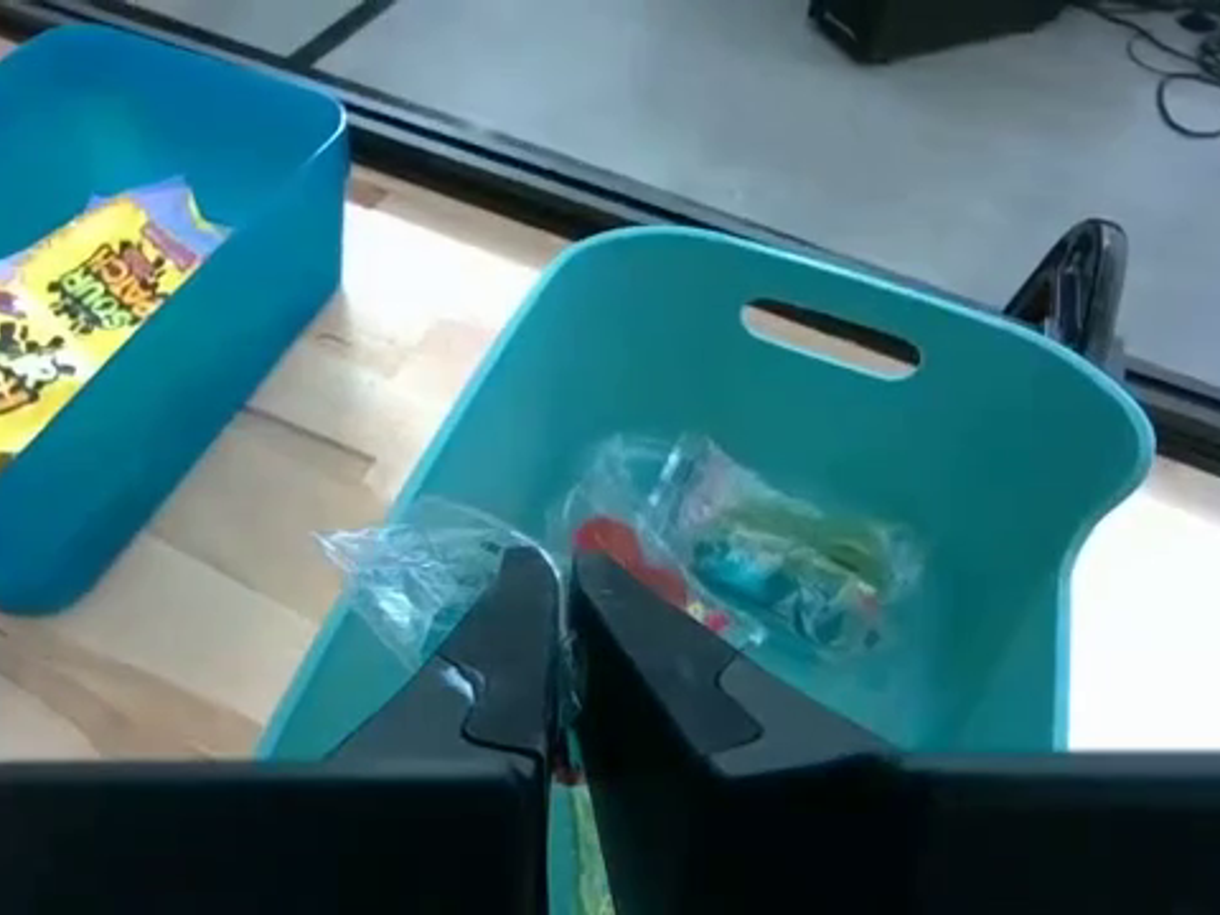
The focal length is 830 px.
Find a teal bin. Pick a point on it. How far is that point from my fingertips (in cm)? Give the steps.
Where the fingertips would meet: pixel (577, 595), depth ≈ 10.9 cm
Teal bin: pixel (989, 448), depth ≈ 21.2 cm
Forward = object depth - fingertip depth = 21.2 - 10.9 = 10.3 cm
Right of the fingertips ≈ 11.6 cm
Down from the fingertips ≈ -2.0 cm
Distance = sqrt(forward^2 + right^2 + down^2) = sqrt(10.3^2 + 11.6^2 + (-2.0)^2) = 15.6 cm
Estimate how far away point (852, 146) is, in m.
1.79
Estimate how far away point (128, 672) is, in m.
0.23
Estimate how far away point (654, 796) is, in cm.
7.1
